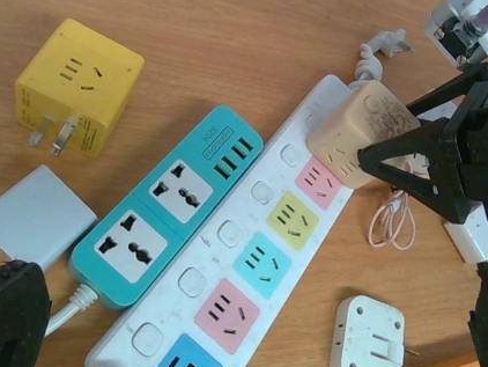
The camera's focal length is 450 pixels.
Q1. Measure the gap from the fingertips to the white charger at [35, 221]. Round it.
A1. 8 inches

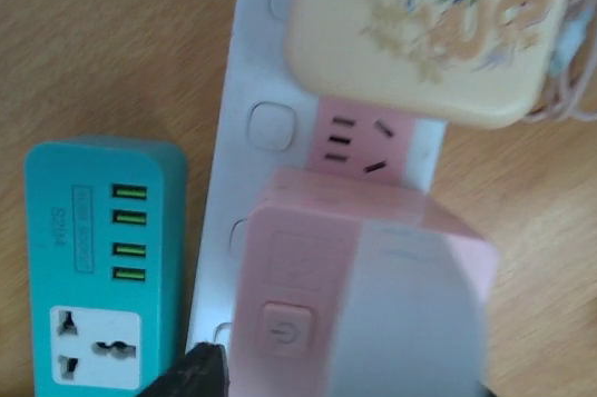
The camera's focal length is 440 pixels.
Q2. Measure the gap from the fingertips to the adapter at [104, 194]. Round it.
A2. 4 inches

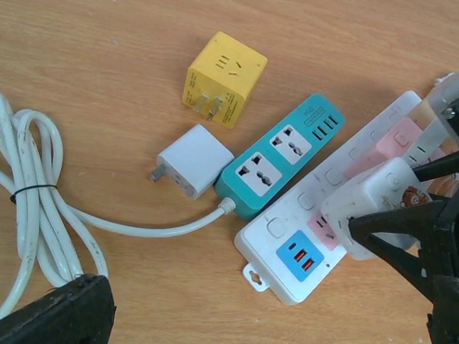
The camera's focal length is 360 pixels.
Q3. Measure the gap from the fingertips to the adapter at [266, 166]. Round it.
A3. 10 inches

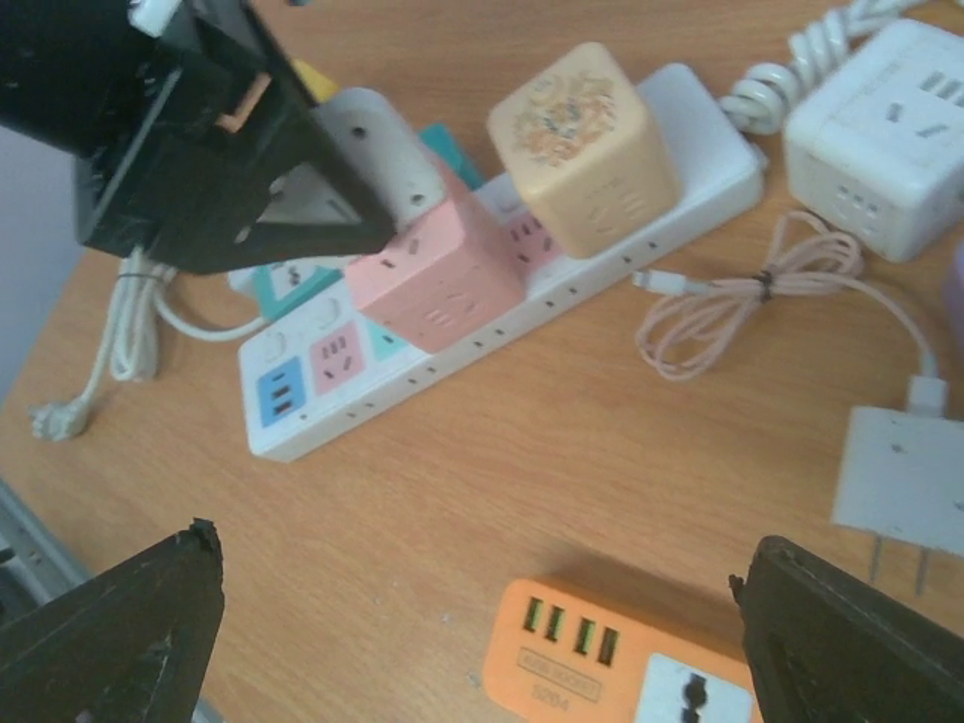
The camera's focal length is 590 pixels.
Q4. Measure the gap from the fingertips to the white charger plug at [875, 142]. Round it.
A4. 8 inches

